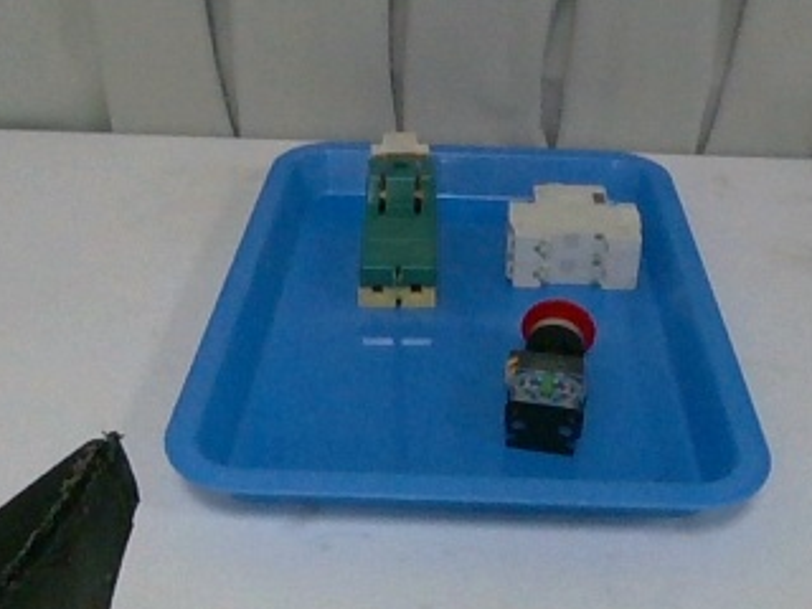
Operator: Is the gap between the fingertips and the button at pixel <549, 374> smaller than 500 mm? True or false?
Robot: True.
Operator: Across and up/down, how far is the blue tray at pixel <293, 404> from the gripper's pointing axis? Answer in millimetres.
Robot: Left 79 mm, down 254 mm.
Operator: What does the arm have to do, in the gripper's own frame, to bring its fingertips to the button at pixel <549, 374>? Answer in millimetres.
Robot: Right 45 mm, down 224 mm, forward 301 mm.
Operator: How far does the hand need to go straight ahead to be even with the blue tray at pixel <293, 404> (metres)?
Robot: Approx. 0.32 m.
